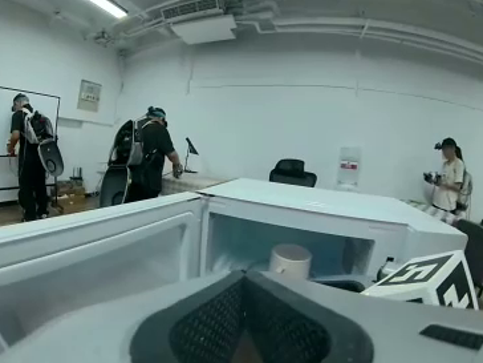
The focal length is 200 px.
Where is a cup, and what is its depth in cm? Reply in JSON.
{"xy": [291, 262], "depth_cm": 35.7}
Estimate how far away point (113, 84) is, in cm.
352.2
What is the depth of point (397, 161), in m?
2.235
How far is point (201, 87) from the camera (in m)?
3.123
